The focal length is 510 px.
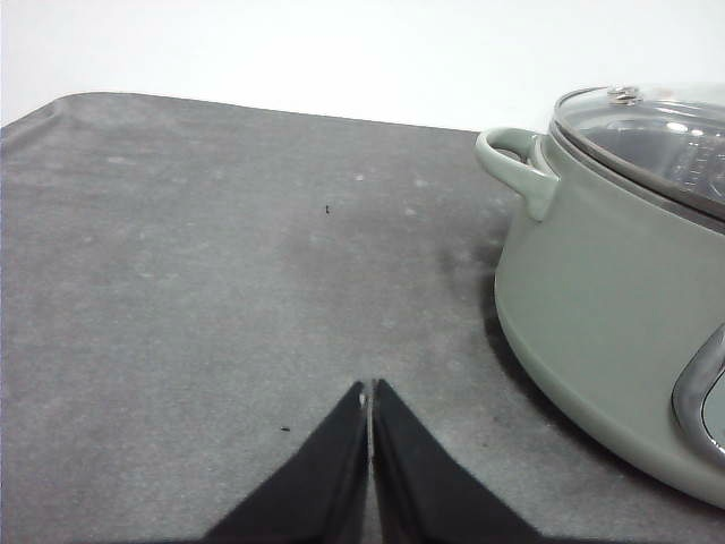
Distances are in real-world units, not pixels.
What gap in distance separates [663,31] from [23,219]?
2.404ft

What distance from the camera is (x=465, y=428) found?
27.0 cm

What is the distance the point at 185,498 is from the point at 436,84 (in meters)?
0.608

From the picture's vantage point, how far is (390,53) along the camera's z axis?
66.9 centimetres

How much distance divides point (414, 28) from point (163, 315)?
505 mm

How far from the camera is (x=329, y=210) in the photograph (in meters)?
0.469

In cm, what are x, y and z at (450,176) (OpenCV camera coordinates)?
(8.1, -10.6, 57.3)

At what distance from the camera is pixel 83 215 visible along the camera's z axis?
409 millimetres

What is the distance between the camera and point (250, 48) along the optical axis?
2.172 feet

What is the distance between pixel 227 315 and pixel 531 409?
19.1cm

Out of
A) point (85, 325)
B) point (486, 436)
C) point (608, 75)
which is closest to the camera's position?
point (486, 436)

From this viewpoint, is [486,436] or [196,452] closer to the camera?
[196,452]

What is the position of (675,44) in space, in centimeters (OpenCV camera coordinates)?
(38.3, -29.1, 66.2)

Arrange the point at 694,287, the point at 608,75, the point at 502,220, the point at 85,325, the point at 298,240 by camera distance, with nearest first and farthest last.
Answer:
the point at 694,287
the point at 85,325
the point at 298,240
the point at 502,220
the point at 608,75

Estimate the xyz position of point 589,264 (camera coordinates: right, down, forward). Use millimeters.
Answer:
(96, -3, 233)

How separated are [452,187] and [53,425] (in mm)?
416

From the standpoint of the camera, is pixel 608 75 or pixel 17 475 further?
pixel 608 75

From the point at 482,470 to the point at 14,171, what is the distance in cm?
46.7

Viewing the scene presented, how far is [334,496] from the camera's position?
6.4 cm

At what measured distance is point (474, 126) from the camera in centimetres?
73.0

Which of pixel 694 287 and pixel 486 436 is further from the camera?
pixel 486 436

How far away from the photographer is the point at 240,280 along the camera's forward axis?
1.185 feet

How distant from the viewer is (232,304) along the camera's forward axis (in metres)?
0.337
